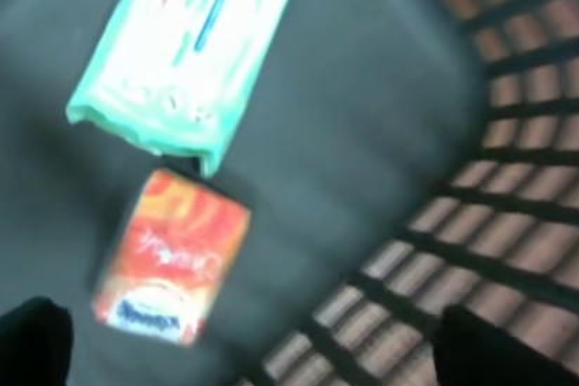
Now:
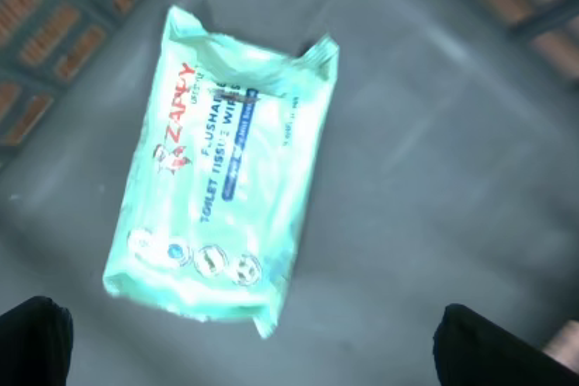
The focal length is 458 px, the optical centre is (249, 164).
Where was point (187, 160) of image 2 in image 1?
[170, 9]
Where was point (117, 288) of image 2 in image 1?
[79, 115]
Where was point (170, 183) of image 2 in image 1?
[152, 25]
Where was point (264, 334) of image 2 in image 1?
[207, 176]
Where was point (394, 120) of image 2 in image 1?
[333, 26]
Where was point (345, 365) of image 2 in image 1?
[262, 215]
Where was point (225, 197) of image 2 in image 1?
[196, 48]
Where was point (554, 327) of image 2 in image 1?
[418, 208]
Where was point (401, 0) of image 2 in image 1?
out of view
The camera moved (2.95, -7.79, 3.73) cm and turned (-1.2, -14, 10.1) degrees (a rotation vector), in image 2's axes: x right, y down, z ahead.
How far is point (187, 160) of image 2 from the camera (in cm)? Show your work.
Match in image 1: (170, 9)
Lens distortion: small
Without the rotation = (170, 9) rotated by (1.2, 14, -10.1) degrees = (256, 8)
Parallax in y = 8 − 160 = -152 px
Pixels from centre = 8 − 164 = -156 px
Depth = (focal length × move down − pixels from centre × move ahead) ÷ parallax = (458 × (-7.79) − (-156) × 3.73) ÷ (-152) = (-3567.82 − (-581.88)) ÷ (-152) = -2985.94 ÷ (-152) = 19.6 cm
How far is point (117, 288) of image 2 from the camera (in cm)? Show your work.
Match in image 1: (79, 115)
Lens distortion: small
Without the rotation = (79, 115) rotated by (1.2, 14, -10.1) degrees = (191, 128)
Parallax in y = 128 − 288 = -160 px
Pixels from centre = 128 − 164 = -36 px
Depth = (focal length × move down − pixels from centre × move ahead) ÷ parallax = (458 × (-7.79) − (-36) × 3.73) ÷ (-160) = (-3567.82 − (-134.28)) ÷ (-160) = -3433.54 ÷ (-160) = 21.5 cm
